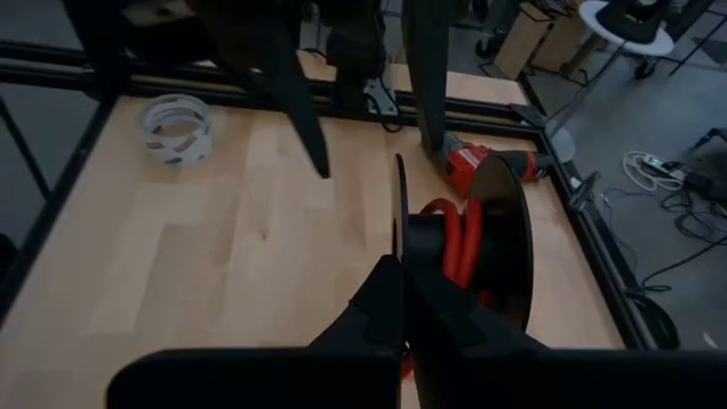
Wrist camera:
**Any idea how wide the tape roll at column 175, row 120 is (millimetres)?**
~90 mm.

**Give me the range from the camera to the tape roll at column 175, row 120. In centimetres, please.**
~53.8 cm.

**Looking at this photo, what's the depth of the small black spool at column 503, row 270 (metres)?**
~0.124 m.

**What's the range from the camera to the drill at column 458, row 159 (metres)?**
~0.556 m.

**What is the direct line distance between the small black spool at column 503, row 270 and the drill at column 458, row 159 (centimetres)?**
~45.2 cm.

